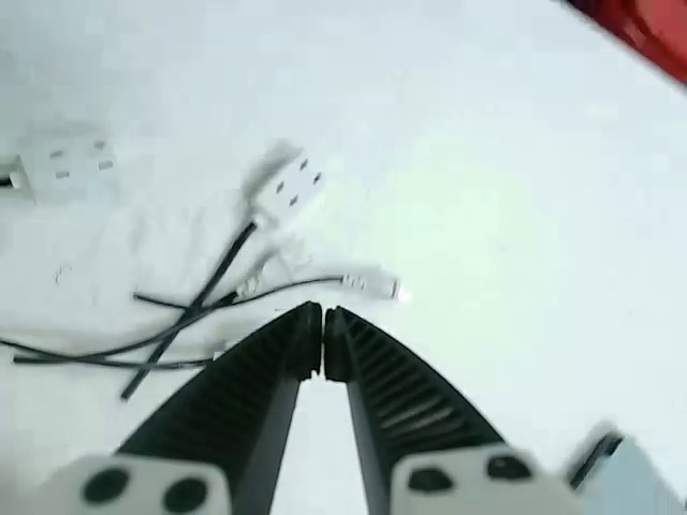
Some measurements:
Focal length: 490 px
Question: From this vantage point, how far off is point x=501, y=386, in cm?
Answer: about 38.0 centimetres

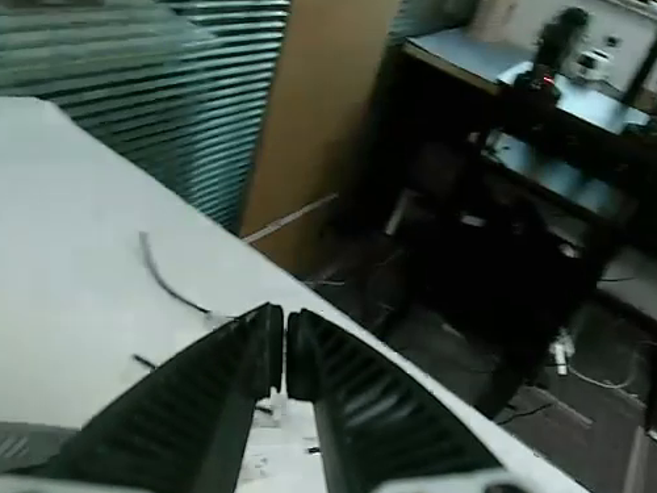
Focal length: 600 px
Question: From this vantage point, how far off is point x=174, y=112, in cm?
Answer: about 113.4 centimetres

